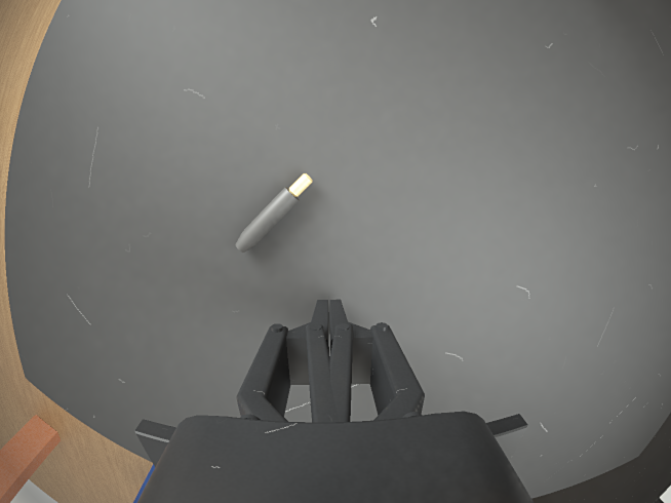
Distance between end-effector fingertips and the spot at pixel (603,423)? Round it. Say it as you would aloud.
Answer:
Fifteen inches
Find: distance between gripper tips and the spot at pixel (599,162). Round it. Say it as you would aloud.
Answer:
Eight inches
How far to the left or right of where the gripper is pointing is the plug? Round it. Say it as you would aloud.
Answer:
One inch to the left
